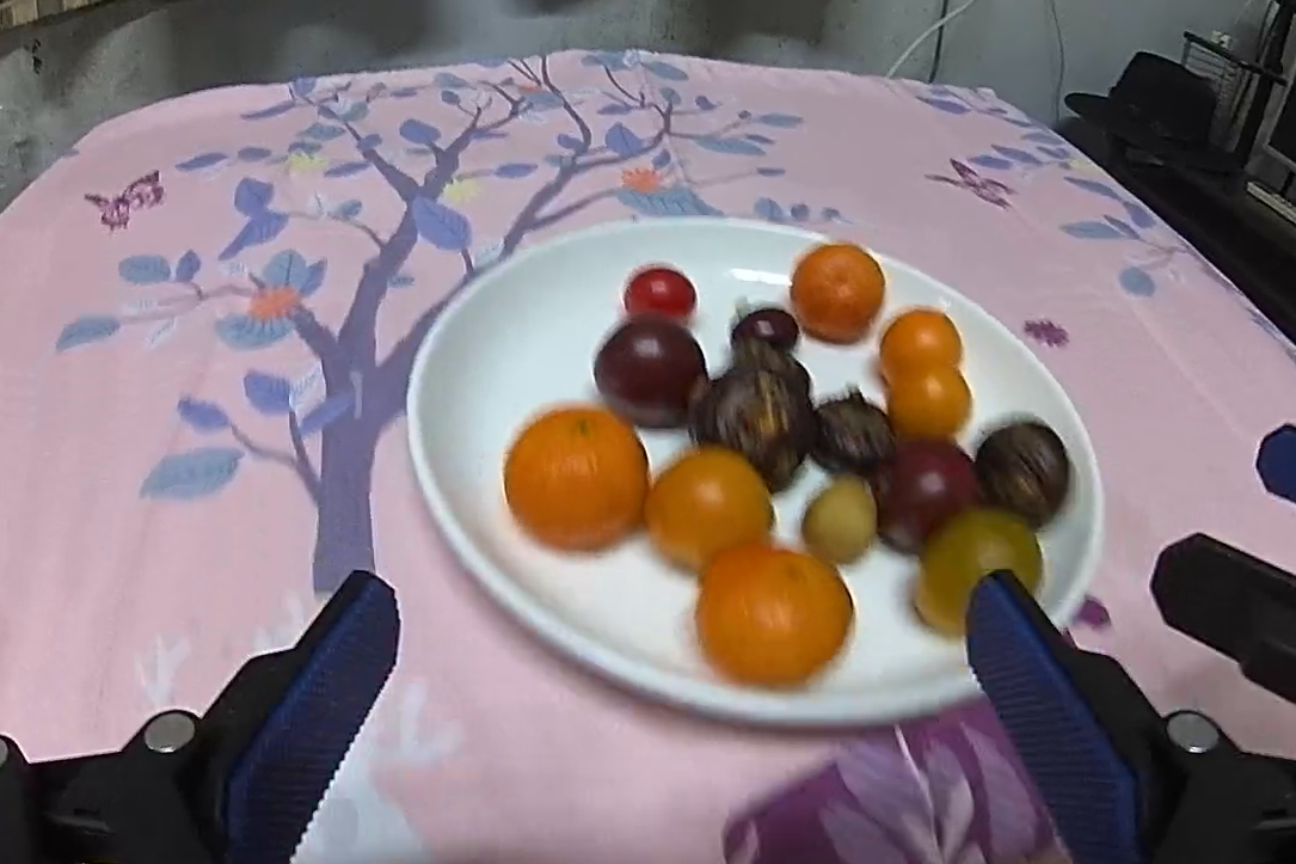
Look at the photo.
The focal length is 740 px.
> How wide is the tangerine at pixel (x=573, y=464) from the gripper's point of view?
The width across the tangerine at pixel (x=573, y=464) works out to 4.3 cm.
